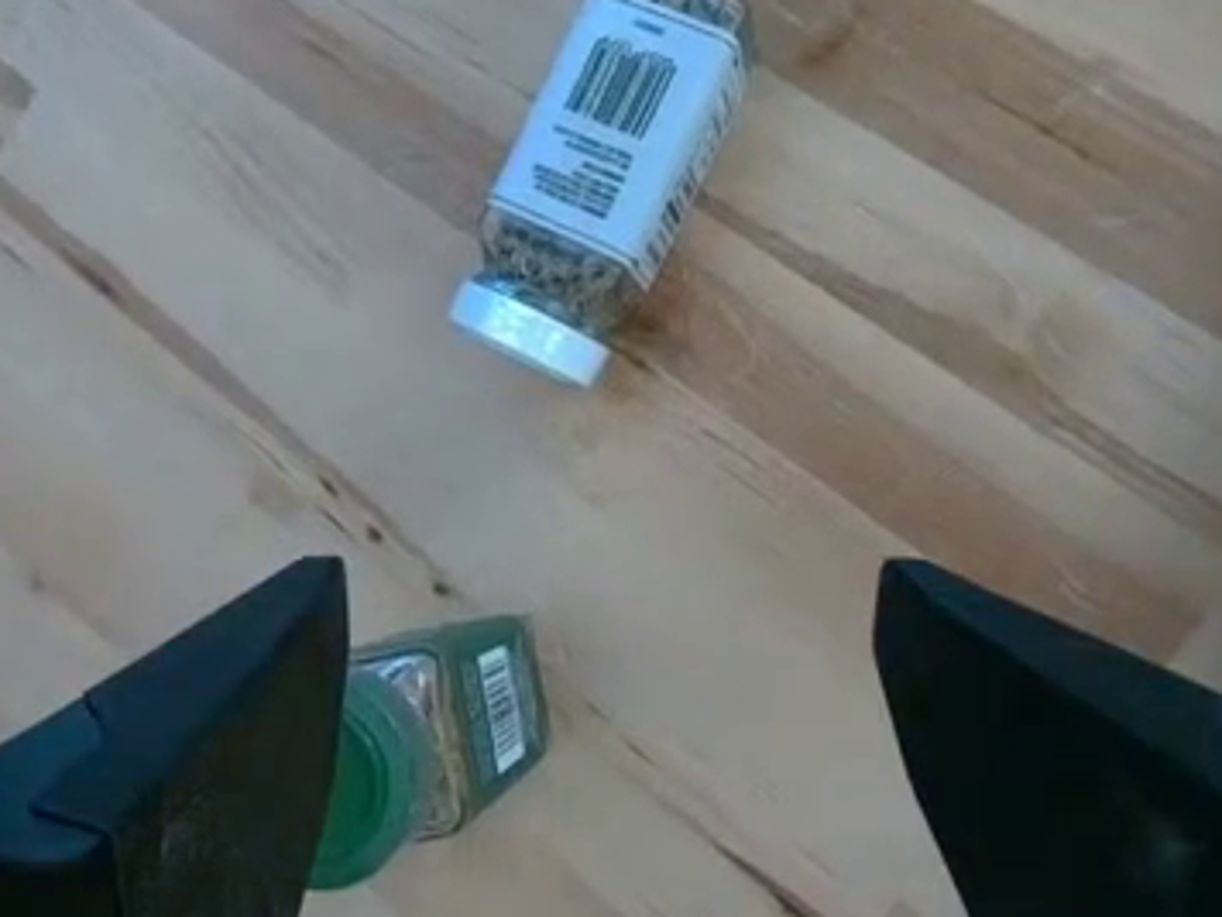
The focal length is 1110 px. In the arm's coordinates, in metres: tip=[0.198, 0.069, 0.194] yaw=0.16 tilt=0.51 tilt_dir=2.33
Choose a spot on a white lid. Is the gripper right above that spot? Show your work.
White lid: at (544, 341)
Going straight down, the gripper lands at: (780, 522)
Error right in the image ≈ -0.056 m
Error up in the image ≈ 0.048 m
Image right, in the arm's axes = (cos(yaw), sin(yaw)) = (cos(0.16), sin(0.16)) = (0.987, 0.159)
Image up, in the arm's axes = (-sin(yaw), cos(yaw)) = (-0.159, 0.987)
Move = error right · image right + error up · image up = -0.056 · (0.987, 0.159) + 0.048 · (-0.159, 0.987) = (-0.063, 0.038) m
Goal = tip + move = (0.198, 0.069) + (-0.063, 0.038) = (0.135, 0.107) m
Distance to move = √((-0.063)² + 0.038²) = 0.074 m
Lined up (within 0.02 m)? 0.074 ≥ 0.02, so no
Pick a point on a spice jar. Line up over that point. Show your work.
Spice jar: at (588, 200)
Going straight down, the gripper lands at: (780, 522)
Error right in the image ≈ -0.043 m
Error up in the image ≈ 0.083 m
Image right, in the arm's axes = (cos(yaw), sin(yaw)) = (cos(0.16), sin(0.16)) = (0.987, 0.159)
Image up, in the arm's axes = (-sin(yaw), cos(yaw)) = (-0.159, 0.987)
Move = error right · image right + error up · image up = -0.043 · (0.987, 0.159) + 0.083 · (-0.159, 0.987) = (-0.056, 0.075) m
Goal = tip + move = (0.198, 0.069) + (-0.056, 0.075) = (0.142, 0.144) m
Distance to move = √((-0.056)² + 0.075²) = 0.094 m
Lined up before the move (within 0.02 m)? 0.094 ≥ 0.02, so no
